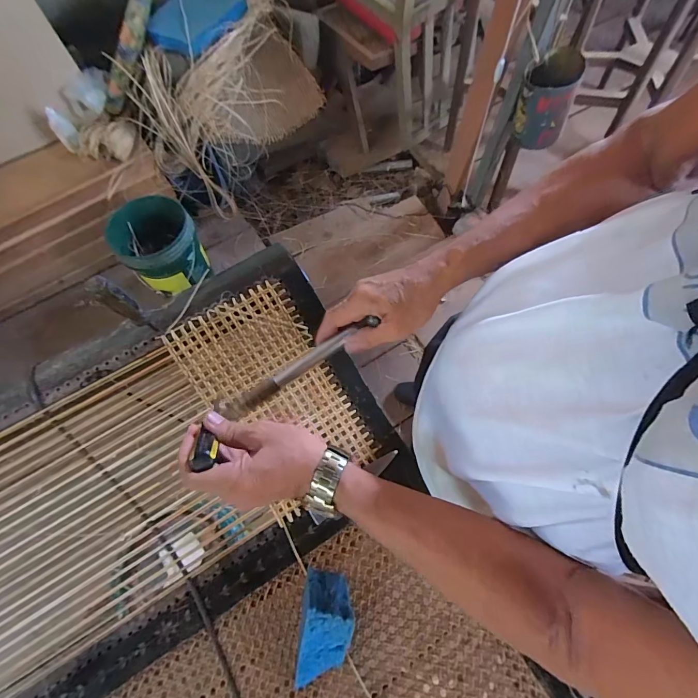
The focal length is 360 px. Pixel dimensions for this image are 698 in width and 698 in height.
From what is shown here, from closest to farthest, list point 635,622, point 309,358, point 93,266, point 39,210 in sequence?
1. point 635,622
2. point 309,358
3. point 39,210
4. point 93,266

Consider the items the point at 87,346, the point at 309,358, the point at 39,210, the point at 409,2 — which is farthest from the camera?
the point at 39,210

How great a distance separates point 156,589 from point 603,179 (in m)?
0.68

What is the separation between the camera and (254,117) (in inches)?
56.07

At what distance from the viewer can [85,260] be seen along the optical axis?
156.4cm

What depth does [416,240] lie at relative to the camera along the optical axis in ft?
5.29

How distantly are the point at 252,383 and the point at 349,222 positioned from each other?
51.91 inches

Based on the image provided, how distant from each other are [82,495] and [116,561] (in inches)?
3.73

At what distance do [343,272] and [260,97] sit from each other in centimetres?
74.3

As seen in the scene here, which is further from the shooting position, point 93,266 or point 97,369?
point 93,266

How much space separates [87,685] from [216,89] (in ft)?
5.39

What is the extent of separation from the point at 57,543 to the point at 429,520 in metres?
0.47

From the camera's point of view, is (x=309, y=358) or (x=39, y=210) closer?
(x=309, y=358)

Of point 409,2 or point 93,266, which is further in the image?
point 93,266

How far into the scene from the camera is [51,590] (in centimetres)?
45.2

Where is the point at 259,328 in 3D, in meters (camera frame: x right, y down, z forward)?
(-0.122, -0.028, 0.499)

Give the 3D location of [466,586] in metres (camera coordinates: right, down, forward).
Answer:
(0.090, 0.182, 0.280)

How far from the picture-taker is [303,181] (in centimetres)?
180.8

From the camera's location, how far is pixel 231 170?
61.41 inches

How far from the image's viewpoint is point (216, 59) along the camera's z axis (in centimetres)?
132.3

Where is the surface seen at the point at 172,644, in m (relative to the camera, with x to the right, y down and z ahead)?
(-0.213, 0.357, 0.441)

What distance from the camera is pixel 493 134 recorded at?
1404 millimetres

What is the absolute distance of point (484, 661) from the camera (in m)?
0.41
